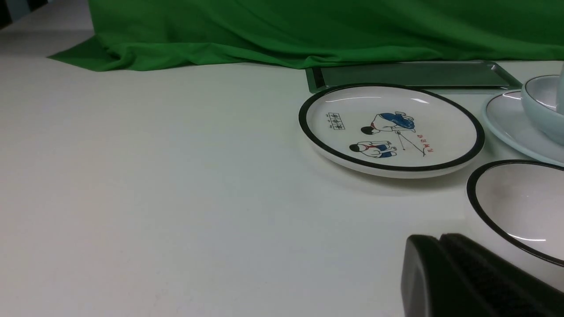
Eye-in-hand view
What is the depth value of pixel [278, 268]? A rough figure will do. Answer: Its depth is about 11 in.
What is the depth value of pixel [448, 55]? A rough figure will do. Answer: Its depth is about 24 in.
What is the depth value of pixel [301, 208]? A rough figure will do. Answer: Its depth is about 13 in.
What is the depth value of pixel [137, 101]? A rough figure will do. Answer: Its depth is about 20 in.
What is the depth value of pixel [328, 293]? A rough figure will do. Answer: Its depth is about 10 in.
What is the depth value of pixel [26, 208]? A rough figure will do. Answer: Its depth is about 13 in.
